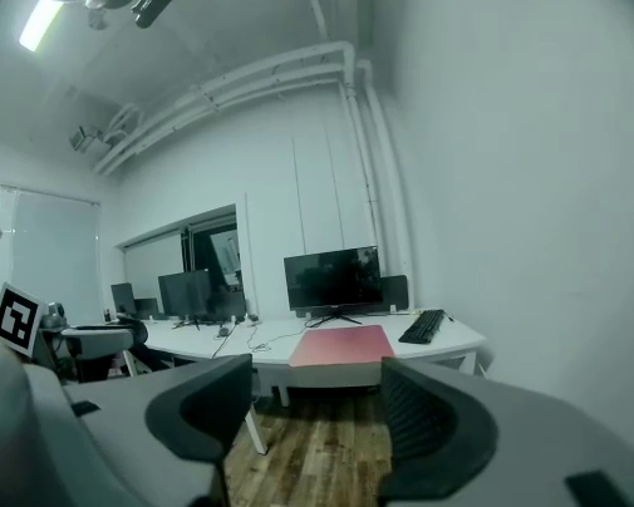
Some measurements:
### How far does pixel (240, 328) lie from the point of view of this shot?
approx. 129 centimeters

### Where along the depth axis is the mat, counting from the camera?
approx. 84 centimeters

